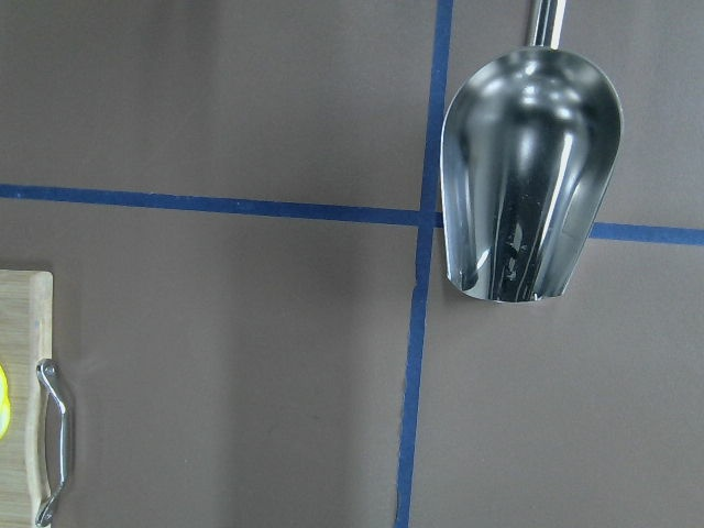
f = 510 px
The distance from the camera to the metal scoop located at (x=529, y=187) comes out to 29 centimetres.
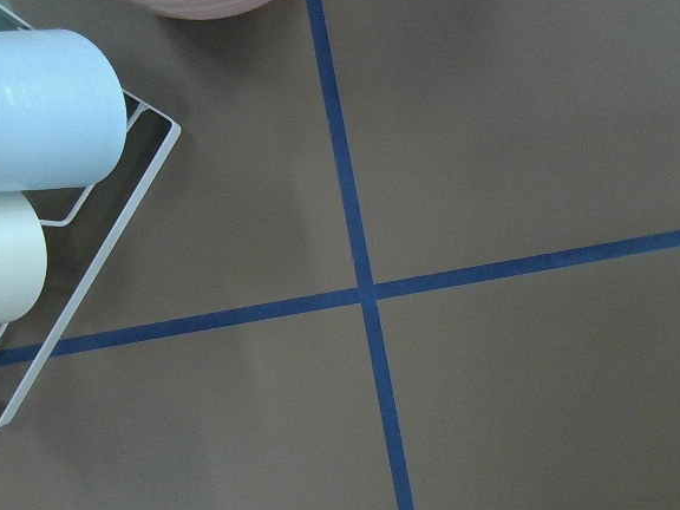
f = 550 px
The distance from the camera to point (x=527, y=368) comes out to 34 centimetres.
